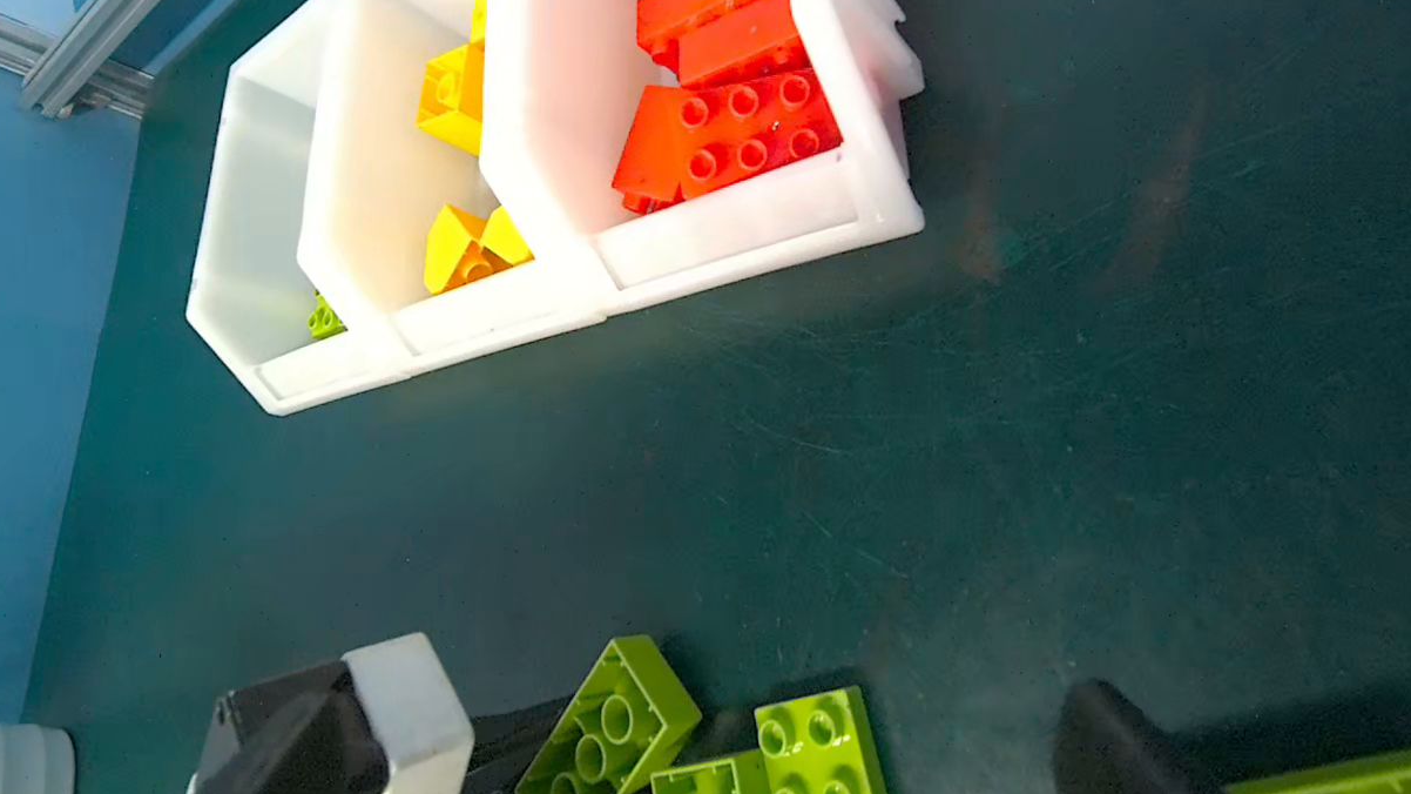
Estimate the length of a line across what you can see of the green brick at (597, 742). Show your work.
True size: about 3.6 cm
Edges: (561, 719), (651, 777)
Apparent size = sqrt((651 - 561)^2 + (777 - 719)^2) = 107 px
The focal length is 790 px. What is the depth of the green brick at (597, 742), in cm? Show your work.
Distance = focal length * true size / apparent size = 790 * 3.6 / 107 = 26.6 cm
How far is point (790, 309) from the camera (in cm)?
27.2
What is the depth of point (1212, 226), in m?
0.200
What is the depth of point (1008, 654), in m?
0.206
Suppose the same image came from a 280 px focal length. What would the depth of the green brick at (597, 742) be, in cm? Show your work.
Distance = focal length * true size / apparent size = 280 * 3.6 / 107 = 9.4 cm
